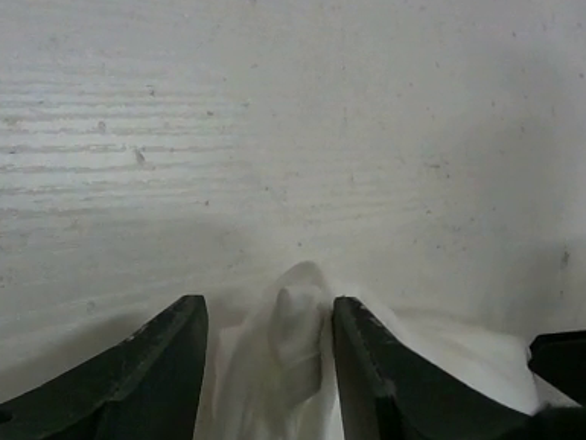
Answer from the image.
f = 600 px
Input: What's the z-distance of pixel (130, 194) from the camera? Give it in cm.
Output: Roughly 16.2cm
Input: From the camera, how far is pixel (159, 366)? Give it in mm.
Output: Roughly 101mm
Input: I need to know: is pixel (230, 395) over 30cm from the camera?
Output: No
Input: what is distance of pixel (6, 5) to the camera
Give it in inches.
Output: Roughly 5.7in
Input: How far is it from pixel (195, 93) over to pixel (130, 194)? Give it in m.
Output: Roughly 0.038m
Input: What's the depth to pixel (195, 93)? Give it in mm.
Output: Roughly 178mm
